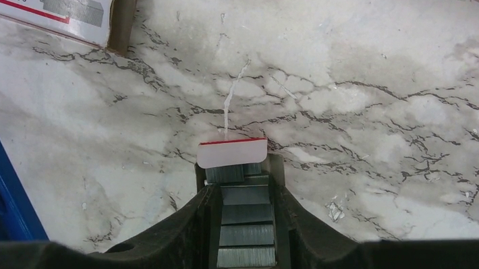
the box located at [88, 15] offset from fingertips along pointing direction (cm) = 5
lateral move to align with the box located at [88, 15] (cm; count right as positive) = -7
